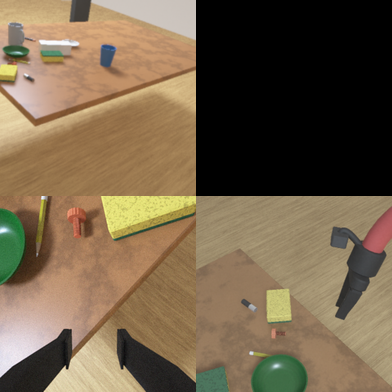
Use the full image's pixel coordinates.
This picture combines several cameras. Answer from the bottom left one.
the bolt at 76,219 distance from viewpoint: 23.8 centimetres
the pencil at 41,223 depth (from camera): 26.3 centimetres
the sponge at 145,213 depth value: 20.1 centimetres
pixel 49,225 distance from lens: 26.8 centimetres
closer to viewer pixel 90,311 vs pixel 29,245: Pixel 90,311
